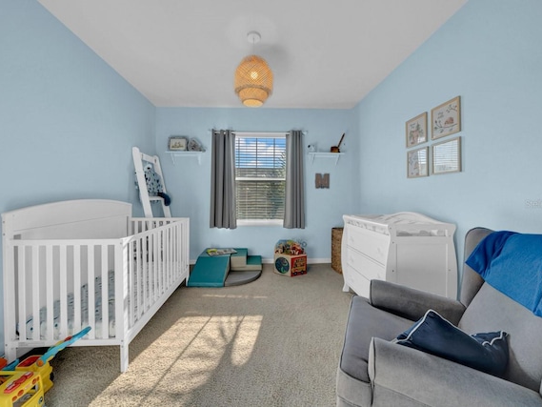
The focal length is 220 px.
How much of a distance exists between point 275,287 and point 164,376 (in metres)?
1.40

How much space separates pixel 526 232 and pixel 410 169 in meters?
1.04

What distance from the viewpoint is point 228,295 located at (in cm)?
231

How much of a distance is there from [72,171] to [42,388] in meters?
1.49

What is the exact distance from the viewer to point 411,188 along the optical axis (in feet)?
7.28

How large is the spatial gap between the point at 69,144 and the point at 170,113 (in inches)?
64.2

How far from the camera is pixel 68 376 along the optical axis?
4.06ft

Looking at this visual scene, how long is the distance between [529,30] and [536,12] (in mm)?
73

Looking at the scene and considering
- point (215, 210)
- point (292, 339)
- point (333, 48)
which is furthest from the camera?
point (215, 210)

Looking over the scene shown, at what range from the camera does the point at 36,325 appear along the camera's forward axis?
4.05ft

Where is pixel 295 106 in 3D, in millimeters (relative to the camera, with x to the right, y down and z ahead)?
(338, -1380, 3206)

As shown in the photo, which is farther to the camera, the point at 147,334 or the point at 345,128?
the point at 345,128

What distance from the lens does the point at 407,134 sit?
222cm

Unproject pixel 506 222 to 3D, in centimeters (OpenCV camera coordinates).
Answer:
(139, 11, 139)

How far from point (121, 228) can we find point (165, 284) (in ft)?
2.72

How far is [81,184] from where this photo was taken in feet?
6.22

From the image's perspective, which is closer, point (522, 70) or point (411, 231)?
point (522, 70)

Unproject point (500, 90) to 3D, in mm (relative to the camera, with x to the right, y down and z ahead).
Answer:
(1363, -676, 1396)

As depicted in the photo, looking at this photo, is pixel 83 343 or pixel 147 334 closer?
pixel 83 343

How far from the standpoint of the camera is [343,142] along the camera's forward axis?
335 centimetres

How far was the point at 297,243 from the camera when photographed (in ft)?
10.6

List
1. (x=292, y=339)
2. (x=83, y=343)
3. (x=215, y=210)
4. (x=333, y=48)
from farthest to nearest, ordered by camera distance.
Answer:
(x=215, y=210)
(x=333, y=48)
(x=292, y=339)
(x=83, y=343)

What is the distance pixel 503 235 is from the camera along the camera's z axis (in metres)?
1.10
